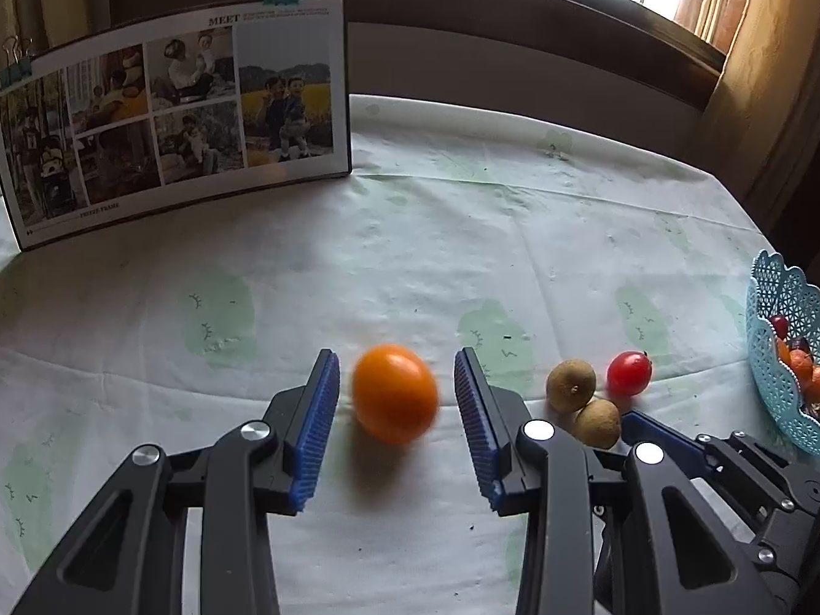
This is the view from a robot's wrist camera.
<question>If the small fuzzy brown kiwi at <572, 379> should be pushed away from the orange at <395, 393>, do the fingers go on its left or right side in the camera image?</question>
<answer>Left.</answer>
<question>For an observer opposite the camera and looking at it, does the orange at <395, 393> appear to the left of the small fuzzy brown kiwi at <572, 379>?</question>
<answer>No.</answer>
